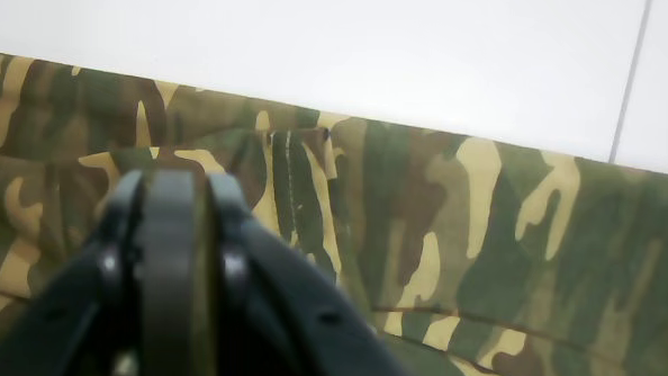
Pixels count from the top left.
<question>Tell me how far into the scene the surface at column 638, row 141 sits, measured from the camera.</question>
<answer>25.8 centimetres</answer>
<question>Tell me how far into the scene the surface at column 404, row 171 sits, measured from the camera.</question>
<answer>22.8 centimetres</answer>
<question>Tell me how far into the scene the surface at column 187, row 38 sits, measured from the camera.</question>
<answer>27.4 centimetres</answer>
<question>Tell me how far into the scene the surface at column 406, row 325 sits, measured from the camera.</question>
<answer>21.8 centimetres</answer>
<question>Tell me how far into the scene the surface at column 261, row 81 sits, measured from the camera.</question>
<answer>26.8 centimetres</answer>
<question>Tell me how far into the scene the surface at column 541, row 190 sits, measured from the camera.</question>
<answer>22.3 centimetres</answer>
